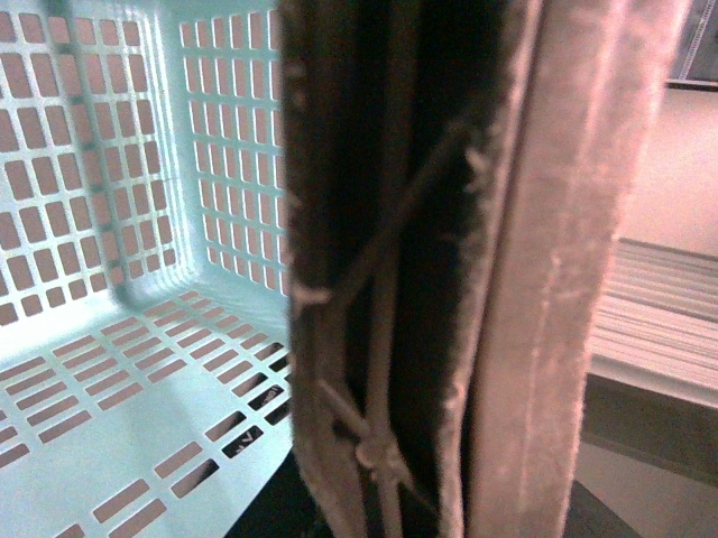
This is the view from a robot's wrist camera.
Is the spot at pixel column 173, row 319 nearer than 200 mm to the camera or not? No
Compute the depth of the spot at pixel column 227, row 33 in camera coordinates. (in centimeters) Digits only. 27
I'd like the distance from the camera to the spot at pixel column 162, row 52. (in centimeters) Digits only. 29
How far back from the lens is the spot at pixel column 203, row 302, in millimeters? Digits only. 341
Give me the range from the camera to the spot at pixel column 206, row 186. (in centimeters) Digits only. 34
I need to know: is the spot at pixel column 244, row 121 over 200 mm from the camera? Yes
